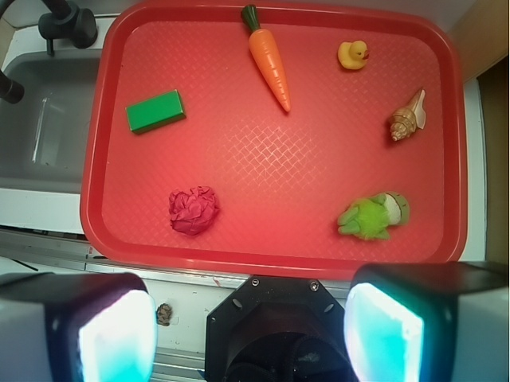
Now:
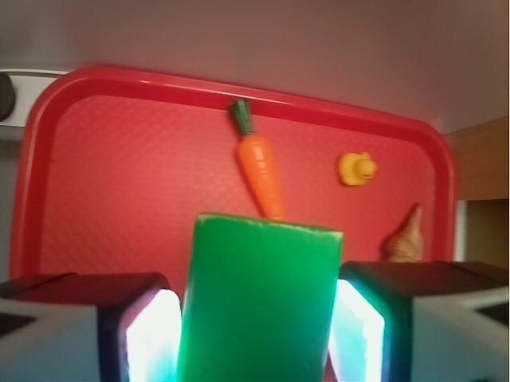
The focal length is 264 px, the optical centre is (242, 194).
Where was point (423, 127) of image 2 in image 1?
[417, 20]
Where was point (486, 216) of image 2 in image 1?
[497, 97]
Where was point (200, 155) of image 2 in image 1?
[223, 54]
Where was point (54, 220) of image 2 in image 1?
[121, 104]
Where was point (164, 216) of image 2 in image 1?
[196, 98]
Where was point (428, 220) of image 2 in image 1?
[436, 104]
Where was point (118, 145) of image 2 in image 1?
[164, 52]
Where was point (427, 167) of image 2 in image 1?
[430, 58]
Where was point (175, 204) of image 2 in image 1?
[205, 89]
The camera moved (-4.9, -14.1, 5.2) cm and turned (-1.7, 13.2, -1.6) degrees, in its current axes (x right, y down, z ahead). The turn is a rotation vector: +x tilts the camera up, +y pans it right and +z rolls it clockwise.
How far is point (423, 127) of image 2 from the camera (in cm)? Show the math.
Same point in image 1: (417, 20)
Lens distortion: too large to triangulate
Depth by eye ≈ 27.1 cm
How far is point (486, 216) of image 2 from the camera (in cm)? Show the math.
Same point in image 1: (497, 97)
Lens distortion: too large to triangulate
Depth by eye ≈ 27.8 cm
